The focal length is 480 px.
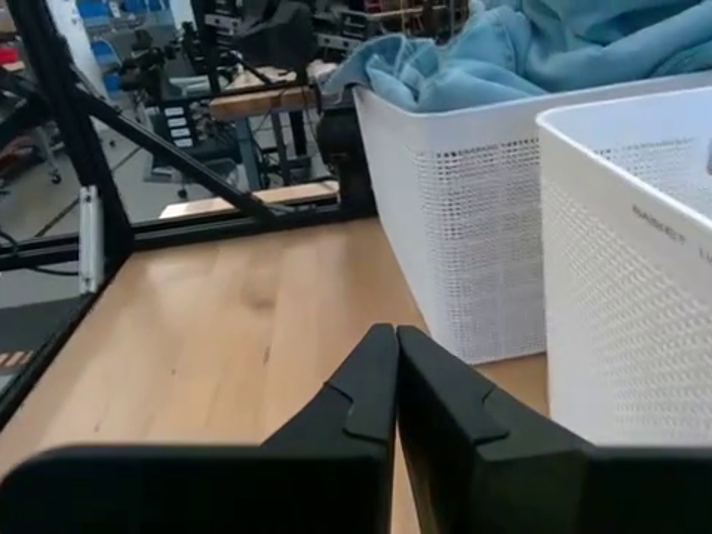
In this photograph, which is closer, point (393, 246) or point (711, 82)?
point (711, 82)

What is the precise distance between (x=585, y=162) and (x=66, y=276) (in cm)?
74.0

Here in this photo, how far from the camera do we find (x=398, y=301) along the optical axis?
513 mm

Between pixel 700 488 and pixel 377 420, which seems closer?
pixel 700 488

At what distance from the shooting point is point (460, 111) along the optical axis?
0.307 m

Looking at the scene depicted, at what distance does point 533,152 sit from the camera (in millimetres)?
320

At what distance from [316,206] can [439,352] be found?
65.1 cm

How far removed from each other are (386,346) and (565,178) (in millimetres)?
173

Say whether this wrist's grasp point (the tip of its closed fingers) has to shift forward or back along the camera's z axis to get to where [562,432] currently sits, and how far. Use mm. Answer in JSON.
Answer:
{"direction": "back", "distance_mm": 49}

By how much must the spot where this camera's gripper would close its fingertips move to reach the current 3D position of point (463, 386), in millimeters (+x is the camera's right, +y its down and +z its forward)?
(7, -1, -36)

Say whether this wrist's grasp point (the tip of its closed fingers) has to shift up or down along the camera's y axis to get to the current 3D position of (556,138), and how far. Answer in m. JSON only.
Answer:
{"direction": "up", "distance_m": 0.079}

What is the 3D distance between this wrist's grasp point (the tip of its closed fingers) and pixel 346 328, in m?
0.377

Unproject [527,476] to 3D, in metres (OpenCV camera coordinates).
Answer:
(0.017, 0.021, 0.048)

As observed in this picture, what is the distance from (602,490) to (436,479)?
1.81 inches

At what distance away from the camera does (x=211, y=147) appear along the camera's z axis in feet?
7.660

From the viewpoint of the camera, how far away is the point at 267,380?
17.01 inches

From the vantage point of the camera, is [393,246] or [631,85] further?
[393,246]

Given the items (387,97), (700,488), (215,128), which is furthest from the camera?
(215,128)

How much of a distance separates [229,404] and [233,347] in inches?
3.19

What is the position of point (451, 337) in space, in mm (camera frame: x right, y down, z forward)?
(81, 59, 405)

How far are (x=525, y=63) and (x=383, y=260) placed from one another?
298 millimetres

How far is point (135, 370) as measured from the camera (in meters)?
0.473

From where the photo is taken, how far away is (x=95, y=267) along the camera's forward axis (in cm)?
63.5

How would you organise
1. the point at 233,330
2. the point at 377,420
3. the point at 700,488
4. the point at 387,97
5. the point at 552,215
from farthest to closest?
the point at 233,330 → the point at 387,97 → the point at 552,215 → the point at 377,420 → the point at 700,488

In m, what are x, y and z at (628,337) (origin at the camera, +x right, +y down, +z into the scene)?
(0.114, 0.029, 0.200)

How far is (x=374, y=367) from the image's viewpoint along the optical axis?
0.080m

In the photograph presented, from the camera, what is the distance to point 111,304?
0.595 meters
